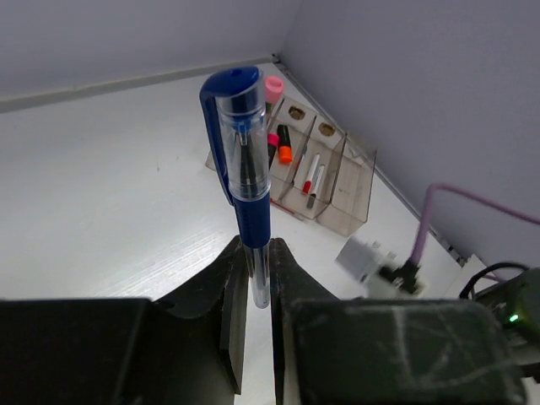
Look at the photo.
Can you tell how far the point at (x=515, y=319) is from the camera? Round it.
Answer: 8 in
Which of the point at (x=220, y=45) and the point at (x=74, y=14) is the camera farther from?
Answer: the point at (x=220, y=45)
how far away is the point at (x=16, y=173) from the camera in this shot
Round it.
Answer: 19 in
Depth of the point at (x=143, y=114) from the viewer? Round it.
Answer: 25 in
Quick one: depth of the point at (x=461, y=37)? Round it.
Answer: 24 in
Tell me how far it is between the point at (x=515, y=319) and the point at (x=461, y=37). Round it.
Answer: 24 in
How far away does the point at (x=87, y=132) sit from the point where this was shot? Round it.
Answer: 22 in
